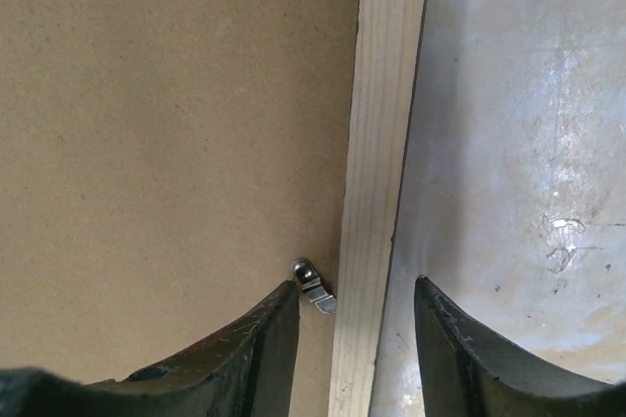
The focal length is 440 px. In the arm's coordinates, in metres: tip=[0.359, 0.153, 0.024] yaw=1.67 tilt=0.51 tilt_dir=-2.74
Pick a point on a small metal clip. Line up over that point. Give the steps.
Small metal clip: at (307, 275)
Going straight down, the gripper lands at: (357, 288)
Gap right in the picture ≈ -0.018 m
Gap up in the picture ≈ 0.002 m
Picture right, in the arm's axes = (cos(yaw), sin(yaw)) = (cos(1.67), sin(1.67)) = (-0.099, 0.995)
Picture up, in the arm's axes = (-sin(yaw), cos(yaw)) = (-0.995, -0.099)
Move = gap right × picture right + gap up × picture up = -0.018 × (-0.099, 0.995) + 0.002 × (-0.995, -0.099) = (0.000, -0.018) m
Target = tip + move = (0.359, 0.153) + (0.000, -0.018) = (0.359, 0.135) m
Length of the move = √(0.000² + (-0.018)²) = 0.018 m
Lined up before the move (within 0.02 m)? 0.018 < 0.02, so yes
